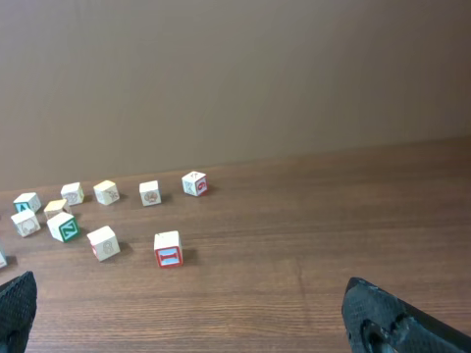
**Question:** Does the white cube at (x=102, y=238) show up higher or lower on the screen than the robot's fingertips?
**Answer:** higher

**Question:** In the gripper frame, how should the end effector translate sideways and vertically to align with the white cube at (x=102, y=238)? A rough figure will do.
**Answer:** 11cm to the left; 17cm down

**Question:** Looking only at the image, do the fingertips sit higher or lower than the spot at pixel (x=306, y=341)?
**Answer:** higher

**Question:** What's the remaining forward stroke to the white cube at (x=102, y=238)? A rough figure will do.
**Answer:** ~27cm

